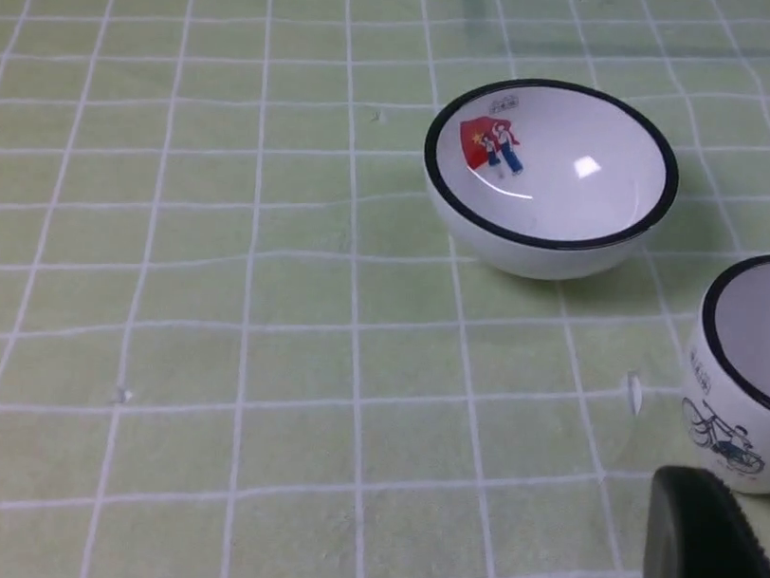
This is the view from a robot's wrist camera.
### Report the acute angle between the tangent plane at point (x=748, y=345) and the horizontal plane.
41 degrees.

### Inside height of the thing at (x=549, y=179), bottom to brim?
4.3 centimetres.

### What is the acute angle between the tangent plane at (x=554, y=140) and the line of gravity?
28 degrees.

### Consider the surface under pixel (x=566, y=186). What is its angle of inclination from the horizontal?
28 degrees.

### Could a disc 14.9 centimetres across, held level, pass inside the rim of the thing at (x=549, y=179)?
Nope.

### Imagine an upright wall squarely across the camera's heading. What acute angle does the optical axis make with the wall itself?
40 degrees.

